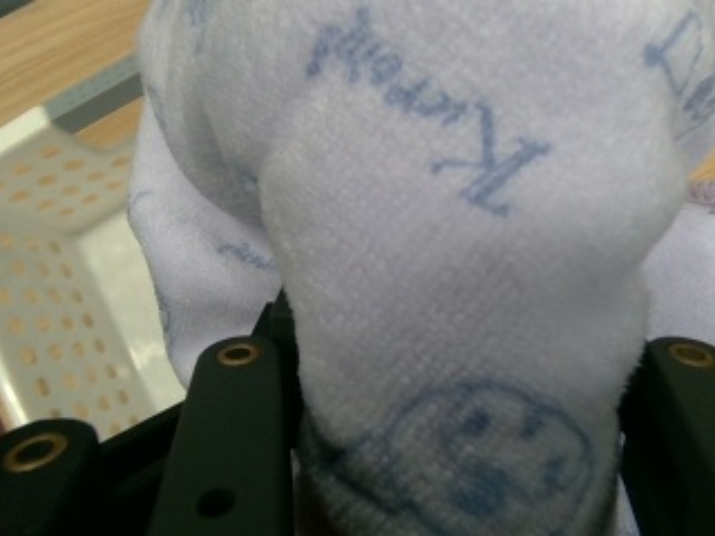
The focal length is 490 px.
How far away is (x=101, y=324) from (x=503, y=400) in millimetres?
270

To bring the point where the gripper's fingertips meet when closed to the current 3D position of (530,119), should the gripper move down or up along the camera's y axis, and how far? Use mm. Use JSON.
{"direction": "up", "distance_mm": 25}

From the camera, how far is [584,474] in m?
0.067

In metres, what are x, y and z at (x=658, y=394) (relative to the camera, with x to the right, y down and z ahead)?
(0.044, 0.018, 0.068)

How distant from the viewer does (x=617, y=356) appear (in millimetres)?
67

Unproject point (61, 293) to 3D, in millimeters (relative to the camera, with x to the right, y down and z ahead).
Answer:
(-156, 14, 262)

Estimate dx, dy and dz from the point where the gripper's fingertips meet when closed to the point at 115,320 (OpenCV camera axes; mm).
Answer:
(-156, 24, 174)

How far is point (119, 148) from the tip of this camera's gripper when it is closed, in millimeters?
201

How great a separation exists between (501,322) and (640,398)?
0.101ft

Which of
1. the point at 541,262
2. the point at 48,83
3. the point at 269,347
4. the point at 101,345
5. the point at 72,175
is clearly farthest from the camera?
the point at 48,83

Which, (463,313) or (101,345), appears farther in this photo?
(101,345)

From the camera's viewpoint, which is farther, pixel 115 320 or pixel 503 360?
pixel 115 320

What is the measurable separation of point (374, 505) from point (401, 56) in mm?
61

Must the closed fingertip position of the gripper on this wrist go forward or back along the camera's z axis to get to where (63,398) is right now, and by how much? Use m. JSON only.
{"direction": "forward", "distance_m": 0.116}

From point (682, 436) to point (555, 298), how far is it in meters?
0.024

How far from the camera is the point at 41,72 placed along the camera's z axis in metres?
0.307

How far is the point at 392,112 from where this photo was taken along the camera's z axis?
0.061 meters

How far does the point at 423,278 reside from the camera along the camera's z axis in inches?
2.42

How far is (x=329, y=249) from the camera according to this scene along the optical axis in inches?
2.57

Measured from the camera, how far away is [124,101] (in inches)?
8.54

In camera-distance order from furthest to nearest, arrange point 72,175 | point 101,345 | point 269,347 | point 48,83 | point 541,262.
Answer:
point 48,83 > point 101,345 > point 72,175 > point 269,347 > point 541,262

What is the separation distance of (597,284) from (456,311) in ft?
0.063

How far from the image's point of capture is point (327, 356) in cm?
6.8

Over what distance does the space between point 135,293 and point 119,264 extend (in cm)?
2.0

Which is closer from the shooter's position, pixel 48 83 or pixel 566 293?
pixel 566 293

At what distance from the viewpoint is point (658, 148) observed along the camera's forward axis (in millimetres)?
61

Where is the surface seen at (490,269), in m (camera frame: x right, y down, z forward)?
(0.017, 0.000, 0.060)
